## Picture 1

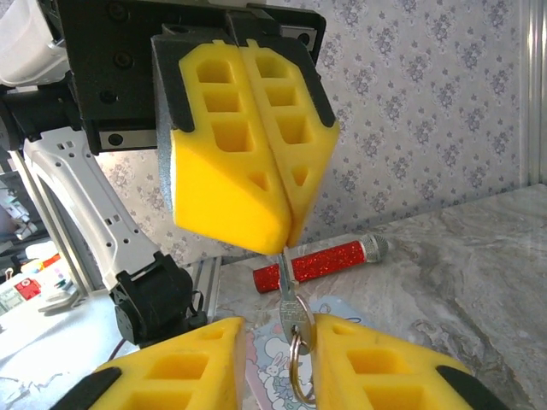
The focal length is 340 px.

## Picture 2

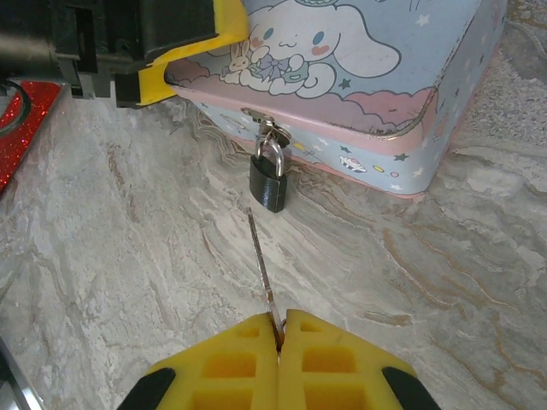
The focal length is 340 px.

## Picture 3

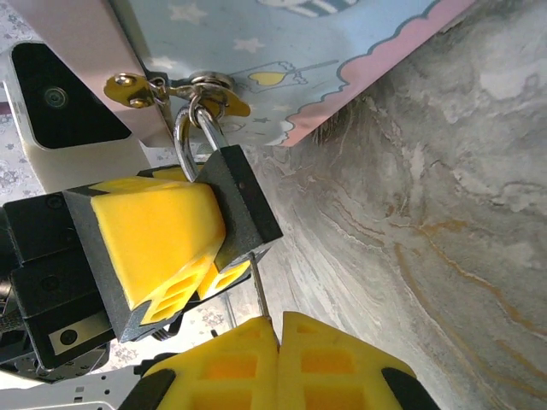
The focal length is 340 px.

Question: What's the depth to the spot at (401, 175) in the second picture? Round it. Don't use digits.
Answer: Fifteen centimetres

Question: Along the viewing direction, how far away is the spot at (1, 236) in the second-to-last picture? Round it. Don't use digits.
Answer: Forty centimetres

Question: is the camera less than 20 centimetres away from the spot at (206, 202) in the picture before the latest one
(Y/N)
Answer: N

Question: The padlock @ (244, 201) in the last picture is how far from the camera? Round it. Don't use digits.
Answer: Seven centimetres

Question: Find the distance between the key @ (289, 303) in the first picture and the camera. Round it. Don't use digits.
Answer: Nine centimetres

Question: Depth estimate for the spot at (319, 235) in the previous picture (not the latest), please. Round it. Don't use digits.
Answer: Twenty-one centimetres

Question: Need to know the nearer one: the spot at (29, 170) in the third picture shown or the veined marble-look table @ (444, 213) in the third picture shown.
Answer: The veined marble-look table @ (444, 213) in the third picture shown

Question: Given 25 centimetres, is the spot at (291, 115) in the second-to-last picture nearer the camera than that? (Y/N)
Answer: Y

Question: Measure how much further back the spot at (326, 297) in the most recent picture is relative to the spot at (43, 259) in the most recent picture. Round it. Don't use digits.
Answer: Five centimetres

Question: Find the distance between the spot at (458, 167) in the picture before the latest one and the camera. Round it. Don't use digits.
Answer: Nineteen centimetres

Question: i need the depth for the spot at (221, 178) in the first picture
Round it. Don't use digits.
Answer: Seven centimetres

